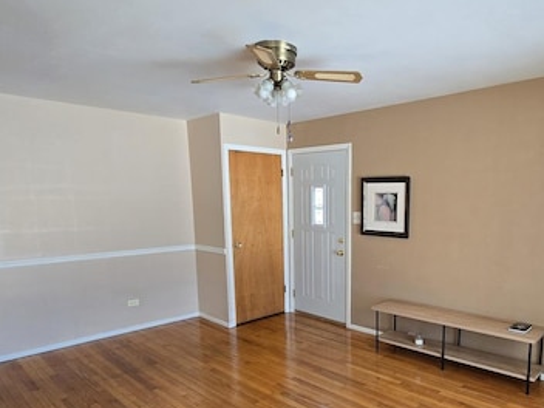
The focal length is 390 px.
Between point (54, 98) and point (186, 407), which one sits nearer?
point (186, 407)

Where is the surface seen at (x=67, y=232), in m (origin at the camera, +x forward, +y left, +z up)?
(4.63, 2.01, -0.35)

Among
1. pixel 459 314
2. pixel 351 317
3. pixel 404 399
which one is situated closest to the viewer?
pixel 404 399

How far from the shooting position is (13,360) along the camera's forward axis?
4.23 metres

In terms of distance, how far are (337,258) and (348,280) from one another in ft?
1.02

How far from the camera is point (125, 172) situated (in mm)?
4967

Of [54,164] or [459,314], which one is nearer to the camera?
[459,314]

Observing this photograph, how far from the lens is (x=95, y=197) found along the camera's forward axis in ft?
15.7

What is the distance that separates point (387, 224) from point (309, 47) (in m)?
2.10

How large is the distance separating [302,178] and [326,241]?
87 centimetres

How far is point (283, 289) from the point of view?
529 cm

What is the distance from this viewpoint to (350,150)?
440 cm

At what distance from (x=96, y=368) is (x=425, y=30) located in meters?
3.88

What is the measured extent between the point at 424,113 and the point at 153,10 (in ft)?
8.04

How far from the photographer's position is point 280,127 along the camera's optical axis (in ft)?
16.8

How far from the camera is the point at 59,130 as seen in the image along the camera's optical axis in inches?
182

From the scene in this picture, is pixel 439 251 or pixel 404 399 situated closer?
pixel 404 399

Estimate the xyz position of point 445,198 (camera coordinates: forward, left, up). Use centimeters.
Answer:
(349, -167, 6)

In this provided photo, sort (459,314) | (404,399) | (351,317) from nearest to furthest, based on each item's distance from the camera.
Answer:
(404,399), (459,314), (351,317)

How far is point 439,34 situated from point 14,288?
14.3ft

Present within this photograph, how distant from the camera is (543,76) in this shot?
282cm

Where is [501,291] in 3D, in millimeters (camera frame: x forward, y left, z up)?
(3029, -2022, -756)

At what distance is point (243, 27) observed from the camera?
242cm
